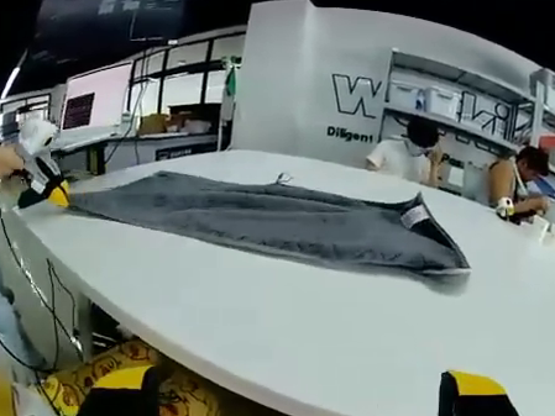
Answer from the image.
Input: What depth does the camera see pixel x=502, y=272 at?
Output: Around 0.336 metres.
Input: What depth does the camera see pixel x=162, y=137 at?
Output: Around 2.306 metres.
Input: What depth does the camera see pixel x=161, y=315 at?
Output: Around 0.197 metres.
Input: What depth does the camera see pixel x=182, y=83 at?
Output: Around 3.964 metres.
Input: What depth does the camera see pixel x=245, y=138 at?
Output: Around 3.173 metres.
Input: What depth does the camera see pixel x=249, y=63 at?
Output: Around 2.950 metres.
